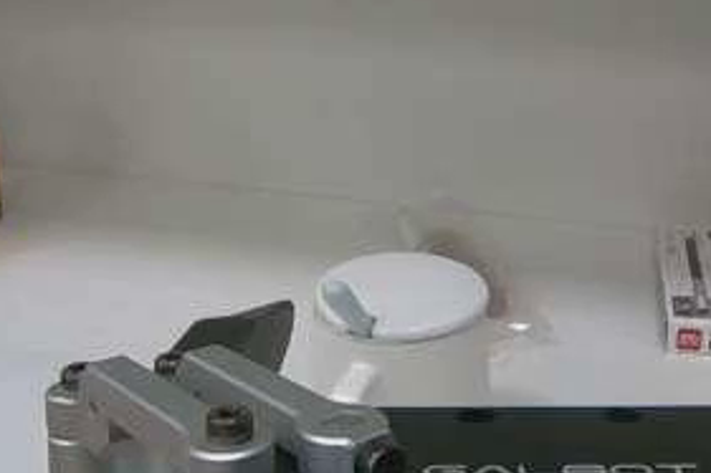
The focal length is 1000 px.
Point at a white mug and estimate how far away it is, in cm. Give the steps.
Pixel: (398, 325)
Opposite edges: (312, 330), (489, 330)
Size in the image = 489 - 312 = 177 px
Physical size ~ 8.3 cm
Depth = focal length * physical size / size in the image = 1000 * 8.3 / 177 = 46.9 cm
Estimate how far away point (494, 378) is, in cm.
58.4
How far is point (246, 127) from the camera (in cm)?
83.2
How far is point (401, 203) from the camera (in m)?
0.82
